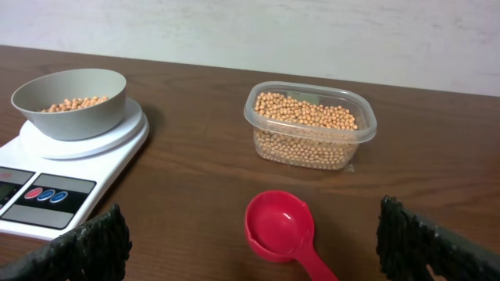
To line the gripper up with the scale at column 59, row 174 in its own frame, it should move 207 millimetres to the left and 79 millimetres down.
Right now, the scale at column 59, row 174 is 274 millimetres from the gripper tips.
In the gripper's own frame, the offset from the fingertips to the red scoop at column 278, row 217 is 31 millimetres to the right, 111 millimetres down and 133 millimetres forward.
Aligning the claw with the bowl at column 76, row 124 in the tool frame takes 190 millimetres to the left and 29 millimetres down.
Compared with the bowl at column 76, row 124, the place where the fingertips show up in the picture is lower.
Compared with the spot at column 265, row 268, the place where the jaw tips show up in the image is higher.
